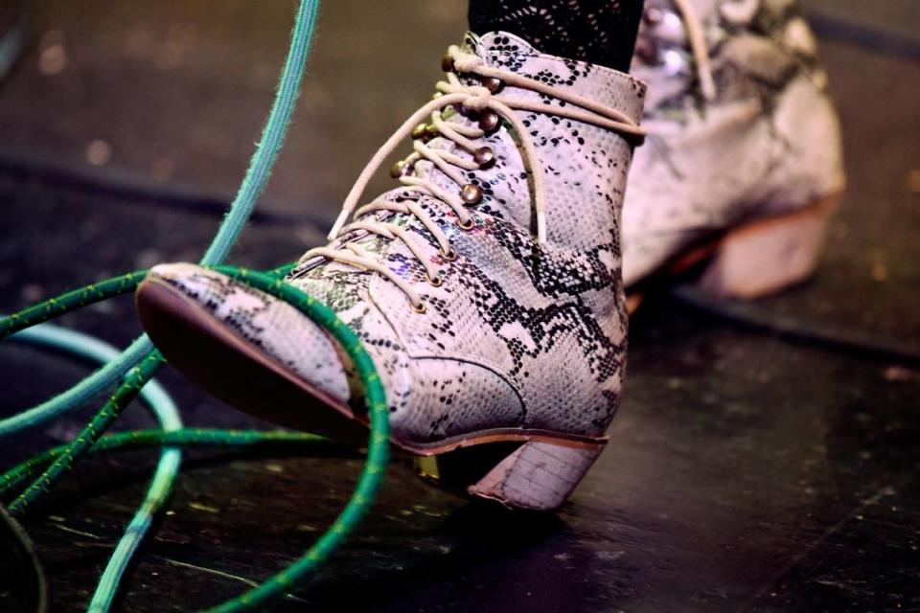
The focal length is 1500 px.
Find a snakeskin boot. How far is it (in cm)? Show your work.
Location: (451, 285)
Edges: (275, 420), (643, 98)
Apparent size = sqrt((643 - 275)^2 + (420 - 98)^2) = 489 px
Actual size ≈ 23.7 cm
Distance = focal length * actual size / apparent size = 1500 * 23.7 / 489 = 72.7 cm
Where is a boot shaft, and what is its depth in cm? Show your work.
Location: (559, 147)
Edges: (522, 40), (584, 251)
Apparent size = sqrt((584 - 522)^2 + (251 - 40)^2) = 220 px
Actual size ≈ 10.9 cm
Distance = focal length * actual size / apparent size = 1500 * 10.9 / 220 = 74.3 cm
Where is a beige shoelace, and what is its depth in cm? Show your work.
Location: (452, 160)
Edges: (300, 261), (556, 88)
Apparent size = sqrt((556 - 300)^2 + (261 - 88)^2) = 309 px
Actual size ≈ 15.0 cm
Distance = focal length * actual size / apparent size = 1500 * 15.0 / 309 = 72.8 cm
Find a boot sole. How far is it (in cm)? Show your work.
Location: (328, 417)
Edges: (144, 329), (569, 489)
Apparent size = sqrt((569 - 144)^2 + (489 - 329)^2) = 454 px
Actual size ≈ 20.2 cm
Distance = focal length * actual size / apparent size = 1500 * 20.2 / 454 = 66.7 cm
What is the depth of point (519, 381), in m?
0.715
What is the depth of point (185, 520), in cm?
75.3
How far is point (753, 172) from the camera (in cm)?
109.5
